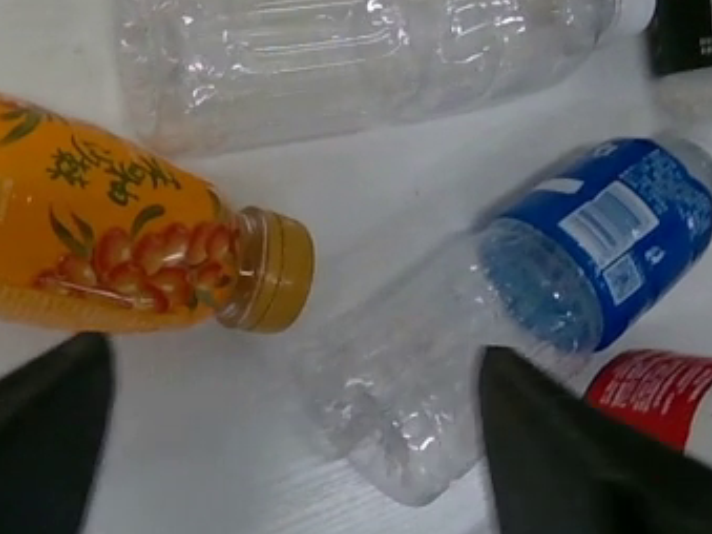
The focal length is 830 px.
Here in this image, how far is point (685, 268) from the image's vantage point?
0.32 m

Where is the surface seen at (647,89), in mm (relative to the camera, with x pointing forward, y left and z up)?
(388, -136, 83)

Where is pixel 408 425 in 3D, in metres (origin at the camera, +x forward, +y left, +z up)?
(0.292, -0.018, -0.056)

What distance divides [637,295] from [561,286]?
0.03 metres

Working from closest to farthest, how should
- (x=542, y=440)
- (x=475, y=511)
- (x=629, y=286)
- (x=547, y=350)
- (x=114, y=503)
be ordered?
(x=542, y=440), (x=114, y=503), (x=629, y=286), (x=547, y=350), (x=475, y=511)

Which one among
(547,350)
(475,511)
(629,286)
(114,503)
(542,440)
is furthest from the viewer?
(475,511)

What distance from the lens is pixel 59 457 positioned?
0.12 meters

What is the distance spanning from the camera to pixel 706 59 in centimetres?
35.4

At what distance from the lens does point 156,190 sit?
227 mm

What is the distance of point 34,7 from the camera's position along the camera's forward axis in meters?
0.26

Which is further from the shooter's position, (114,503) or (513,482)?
(114,503)

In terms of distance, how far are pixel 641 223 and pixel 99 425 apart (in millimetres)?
224

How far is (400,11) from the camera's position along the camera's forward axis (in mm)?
286

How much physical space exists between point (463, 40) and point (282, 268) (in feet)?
0.36

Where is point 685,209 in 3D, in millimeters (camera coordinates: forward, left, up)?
(312, -123, 22)

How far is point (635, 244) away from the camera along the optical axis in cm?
30.0

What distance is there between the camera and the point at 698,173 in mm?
327

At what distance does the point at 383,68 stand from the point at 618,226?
10.2 cm

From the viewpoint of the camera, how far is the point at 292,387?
12.03 inches

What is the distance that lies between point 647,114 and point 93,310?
0.28m

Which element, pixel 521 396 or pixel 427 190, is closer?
pixel 521 396

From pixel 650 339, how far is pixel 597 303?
10.8 cm

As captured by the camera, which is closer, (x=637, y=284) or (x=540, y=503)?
(x=540, y=503)
